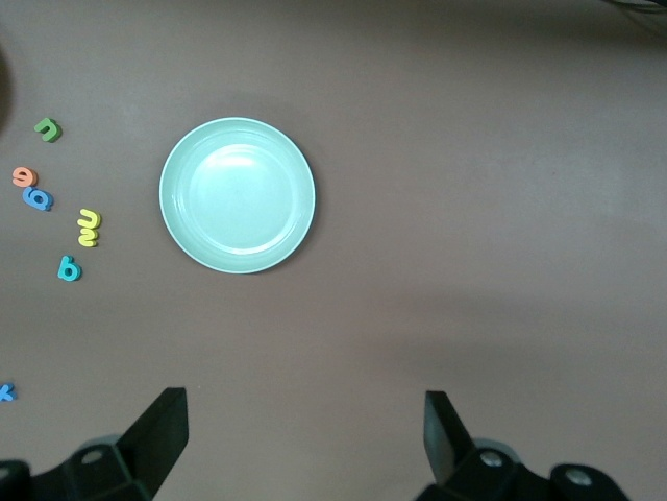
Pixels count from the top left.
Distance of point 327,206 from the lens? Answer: 547 millimetres
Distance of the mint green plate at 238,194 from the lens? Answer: 536 millimetres
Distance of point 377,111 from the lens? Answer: 532 millimetres
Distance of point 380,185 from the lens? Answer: 546 millimetres
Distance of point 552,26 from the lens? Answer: 525 millimetres
